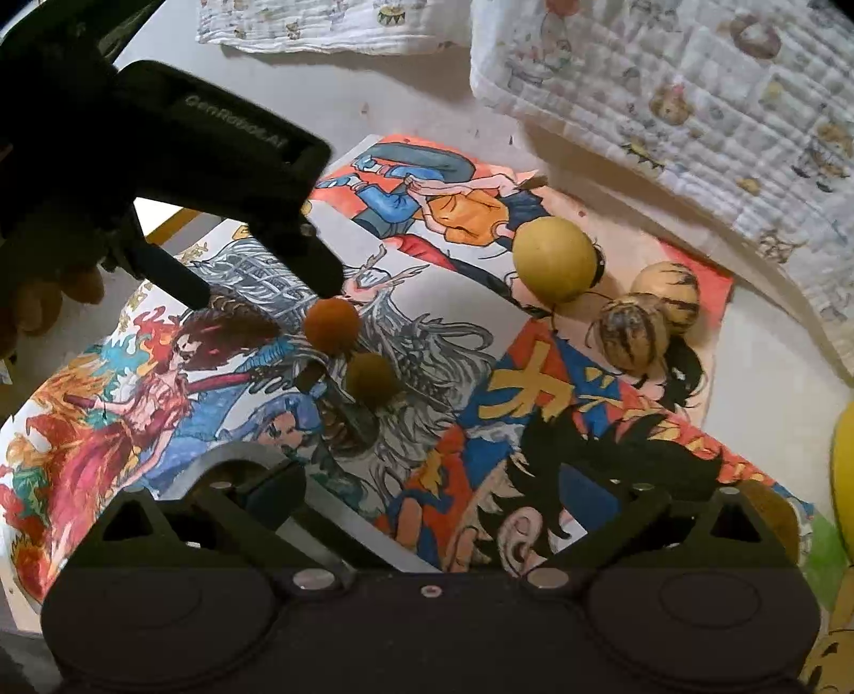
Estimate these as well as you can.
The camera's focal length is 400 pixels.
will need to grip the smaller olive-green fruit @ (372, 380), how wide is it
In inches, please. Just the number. 1.3
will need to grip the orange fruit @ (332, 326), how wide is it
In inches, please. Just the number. 1.3
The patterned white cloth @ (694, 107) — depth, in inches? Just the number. 7.1
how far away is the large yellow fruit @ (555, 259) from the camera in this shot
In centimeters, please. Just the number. 23.4
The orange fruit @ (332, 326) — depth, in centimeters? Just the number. 22.1
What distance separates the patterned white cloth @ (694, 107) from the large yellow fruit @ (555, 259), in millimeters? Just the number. 155
